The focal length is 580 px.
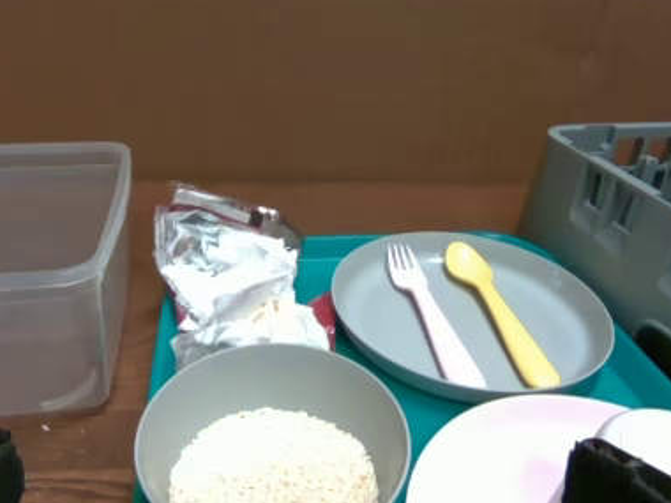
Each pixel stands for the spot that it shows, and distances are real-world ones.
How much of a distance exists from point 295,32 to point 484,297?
12.35 inches

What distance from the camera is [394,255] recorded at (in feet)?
1.500

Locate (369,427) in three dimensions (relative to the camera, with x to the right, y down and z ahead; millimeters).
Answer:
(16, 87, 282)

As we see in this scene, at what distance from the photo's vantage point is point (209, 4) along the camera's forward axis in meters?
0.535

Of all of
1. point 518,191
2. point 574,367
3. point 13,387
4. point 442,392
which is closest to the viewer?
point 13,387

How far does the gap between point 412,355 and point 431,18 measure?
1.153 feet

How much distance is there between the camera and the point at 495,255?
46.5 cm

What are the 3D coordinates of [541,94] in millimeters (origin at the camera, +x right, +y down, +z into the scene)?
(213, -163, 613)

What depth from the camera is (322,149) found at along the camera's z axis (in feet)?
2.010

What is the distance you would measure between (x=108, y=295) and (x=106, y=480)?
0.094m

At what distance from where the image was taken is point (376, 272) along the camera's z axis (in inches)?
17.33

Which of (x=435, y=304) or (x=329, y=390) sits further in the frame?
(x=435, y=304)

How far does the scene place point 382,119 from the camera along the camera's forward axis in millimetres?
605

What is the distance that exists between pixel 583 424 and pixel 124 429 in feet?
0.809

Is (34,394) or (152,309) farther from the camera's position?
(152,309)

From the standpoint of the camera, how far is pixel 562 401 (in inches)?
12.40

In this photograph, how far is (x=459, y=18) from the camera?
1.858 ft

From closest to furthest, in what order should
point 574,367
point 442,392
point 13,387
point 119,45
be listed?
1. point 13,387
2. point 442,392
3. point 574,367
4. point 119,45

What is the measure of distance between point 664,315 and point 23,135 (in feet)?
1.948

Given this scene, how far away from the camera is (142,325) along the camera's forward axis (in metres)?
0.386

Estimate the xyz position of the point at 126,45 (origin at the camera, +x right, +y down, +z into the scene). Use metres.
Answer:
(-0.204, -0.201, 0.545)

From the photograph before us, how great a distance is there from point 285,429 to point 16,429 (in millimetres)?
147

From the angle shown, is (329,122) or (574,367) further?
(329,122)
